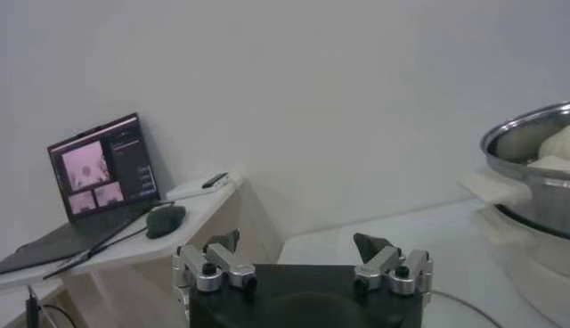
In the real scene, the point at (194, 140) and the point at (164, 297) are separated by 56 cm, point to point.
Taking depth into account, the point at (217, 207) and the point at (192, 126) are 27 cm apart.
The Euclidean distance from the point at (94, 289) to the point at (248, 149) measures 80 cm.
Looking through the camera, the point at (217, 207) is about 65 cm away.
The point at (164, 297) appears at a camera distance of 98 cm.
